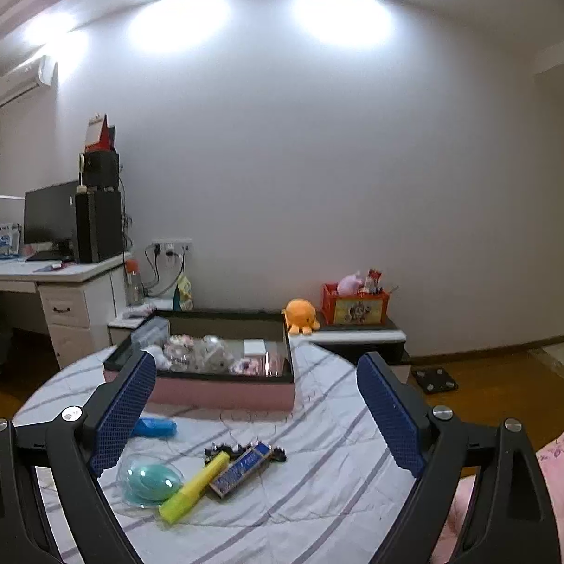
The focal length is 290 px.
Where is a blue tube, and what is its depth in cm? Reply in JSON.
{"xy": [154, 426], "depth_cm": 30.4}
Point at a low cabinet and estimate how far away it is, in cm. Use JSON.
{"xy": [358, 337], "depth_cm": 123.7}
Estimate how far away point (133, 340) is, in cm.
44.6
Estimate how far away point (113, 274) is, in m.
1.350
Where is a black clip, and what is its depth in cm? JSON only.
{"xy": [215, 449], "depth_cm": 28.5}
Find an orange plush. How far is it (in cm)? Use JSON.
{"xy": [300, 316], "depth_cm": 129.5}
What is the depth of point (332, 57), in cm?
123.9
